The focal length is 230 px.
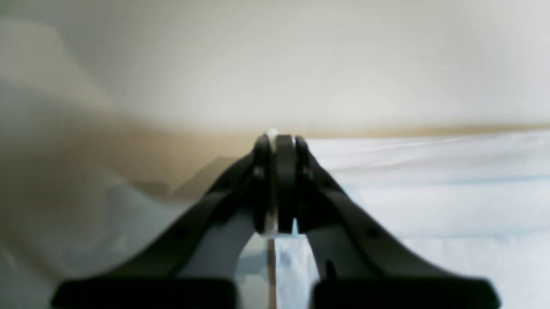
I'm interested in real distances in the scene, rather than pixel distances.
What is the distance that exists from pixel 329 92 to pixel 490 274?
20.0 centimetres

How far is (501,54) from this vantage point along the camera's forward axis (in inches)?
7.35

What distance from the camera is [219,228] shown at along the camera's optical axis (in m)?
0.070

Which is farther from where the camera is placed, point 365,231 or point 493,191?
point 493,191

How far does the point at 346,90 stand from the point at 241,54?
9.2 centimetres

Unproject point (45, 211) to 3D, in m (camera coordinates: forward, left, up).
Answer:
(0.200, 0.204, -0.048)

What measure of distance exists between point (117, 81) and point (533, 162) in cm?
34.1

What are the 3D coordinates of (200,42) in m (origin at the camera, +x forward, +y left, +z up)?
(0.193, 0.066, 0.095)

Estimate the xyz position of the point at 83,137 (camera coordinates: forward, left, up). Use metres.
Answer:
(0.198, 0.168, 0.017)

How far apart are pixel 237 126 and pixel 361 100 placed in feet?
0.345

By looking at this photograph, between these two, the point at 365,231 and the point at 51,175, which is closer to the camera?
the point at 365,231

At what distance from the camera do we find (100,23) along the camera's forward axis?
7.53 inches

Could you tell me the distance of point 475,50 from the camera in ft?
0.615

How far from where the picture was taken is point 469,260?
0.188m

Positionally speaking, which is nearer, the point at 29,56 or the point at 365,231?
the point at 365,231

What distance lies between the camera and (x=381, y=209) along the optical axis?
19.0cm

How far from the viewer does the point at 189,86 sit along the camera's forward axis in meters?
0.195

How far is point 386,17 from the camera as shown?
0.618ft

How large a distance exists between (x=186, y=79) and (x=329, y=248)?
0.178 m

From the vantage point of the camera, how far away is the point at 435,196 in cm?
18.6

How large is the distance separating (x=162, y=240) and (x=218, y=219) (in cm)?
1.5
